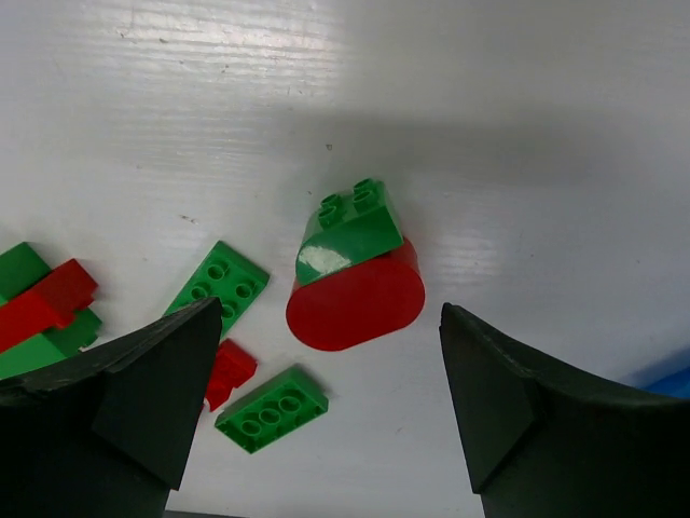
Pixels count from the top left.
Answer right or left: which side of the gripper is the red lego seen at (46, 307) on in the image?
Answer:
left
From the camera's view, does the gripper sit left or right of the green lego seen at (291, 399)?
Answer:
right
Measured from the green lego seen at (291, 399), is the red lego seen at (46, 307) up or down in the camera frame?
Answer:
up
